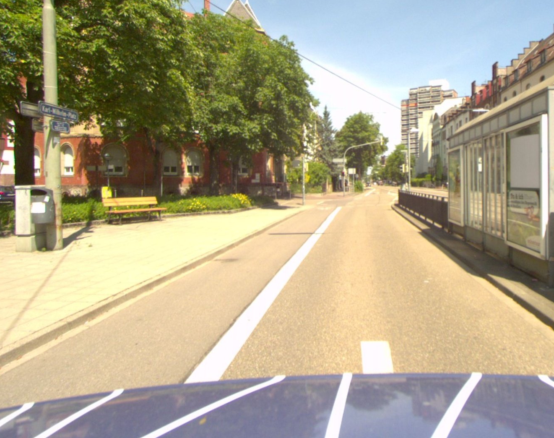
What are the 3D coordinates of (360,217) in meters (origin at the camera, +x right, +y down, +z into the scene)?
(3.92, -0.05, 17.09)

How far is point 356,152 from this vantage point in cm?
6069

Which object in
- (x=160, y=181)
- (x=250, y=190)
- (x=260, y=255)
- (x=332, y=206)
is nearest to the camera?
(x=260, y=255)

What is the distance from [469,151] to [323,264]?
3.95 meters

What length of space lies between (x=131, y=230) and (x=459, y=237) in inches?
385

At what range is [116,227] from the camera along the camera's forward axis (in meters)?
13.7

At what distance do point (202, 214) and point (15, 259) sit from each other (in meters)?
8.69

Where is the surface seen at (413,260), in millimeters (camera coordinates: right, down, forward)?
(2826, 863, 7535)

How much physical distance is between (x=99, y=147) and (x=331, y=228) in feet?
83.8

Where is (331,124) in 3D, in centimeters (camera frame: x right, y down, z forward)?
(829, -1390, 5511)

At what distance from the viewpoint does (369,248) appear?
30.4 ft

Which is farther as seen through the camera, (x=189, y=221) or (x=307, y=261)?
(x=189, y=221)

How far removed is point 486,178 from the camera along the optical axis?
6.71 m

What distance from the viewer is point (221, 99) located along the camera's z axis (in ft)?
67.5

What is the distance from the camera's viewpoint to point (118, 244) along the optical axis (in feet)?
34.6

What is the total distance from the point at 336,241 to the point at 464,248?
12.0 ft

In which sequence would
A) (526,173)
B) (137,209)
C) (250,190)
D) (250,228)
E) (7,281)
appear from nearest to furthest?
(526,173), (7,281), (250,228), (137,209), (250,190)

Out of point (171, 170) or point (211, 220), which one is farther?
point (171, 170)

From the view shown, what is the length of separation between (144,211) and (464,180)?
37.2 ft

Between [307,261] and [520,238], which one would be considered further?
[307,261]

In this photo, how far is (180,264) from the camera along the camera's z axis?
822cm

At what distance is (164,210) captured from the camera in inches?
636

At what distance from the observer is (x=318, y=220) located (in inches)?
664
